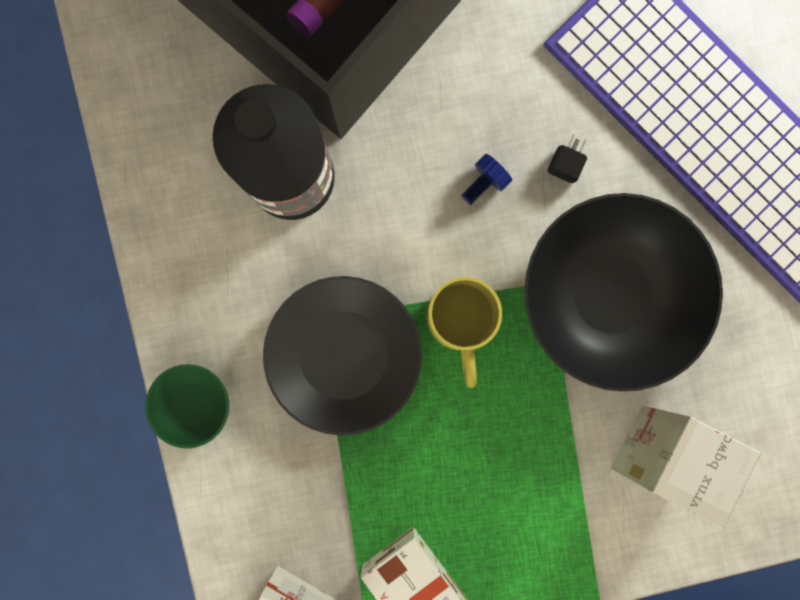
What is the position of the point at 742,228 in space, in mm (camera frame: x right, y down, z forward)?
(343, -72, 1215)

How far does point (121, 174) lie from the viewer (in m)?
1.232

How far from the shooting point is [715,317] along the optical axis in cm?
116.1

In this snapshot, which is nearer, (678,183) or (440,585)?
(440,585)

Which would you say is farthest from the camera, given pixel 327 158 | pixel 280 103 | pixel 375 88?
pixel 375 88

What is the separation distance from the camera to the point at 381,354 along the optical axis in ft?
3.997

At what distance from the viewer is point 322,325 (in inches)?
48.01

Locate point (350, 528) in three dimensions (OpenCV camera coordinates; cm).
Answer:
(-5.0, 22.9, 121.8)

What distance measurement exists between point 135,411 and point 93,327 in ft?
0.532

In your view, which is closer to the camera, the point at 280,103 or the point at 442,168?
the point at 280,103

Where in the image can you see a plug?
(568, 162)

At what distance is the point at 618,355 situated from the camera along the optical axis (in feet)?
3.964

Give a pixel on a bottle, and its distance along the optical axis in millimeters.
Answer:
(274, 151), 957 millimeters

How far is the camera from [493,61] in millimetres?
1236

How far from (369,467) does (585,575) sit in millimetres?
241

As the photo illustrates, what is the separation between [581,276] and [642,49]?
0.777 ft

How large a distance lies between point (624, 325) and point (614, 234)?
3.62 inches

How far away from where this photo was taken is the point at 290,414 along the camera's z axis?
1.197m

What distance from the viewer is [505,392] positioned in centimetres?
122.1
